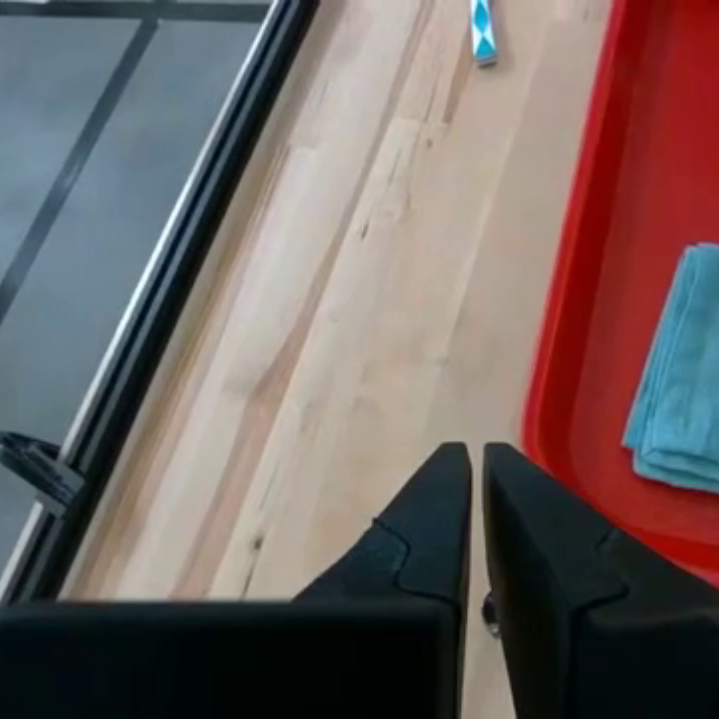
**If arms enter from the left and right edges of the photo and the nearer arm always does the grasp, should the right arm take the red tray @ column 692, row 178?**
yes

**Mirror this picture across its vertical midline: is the red tray @ column 692, row 178 now right or left of centre?**
left

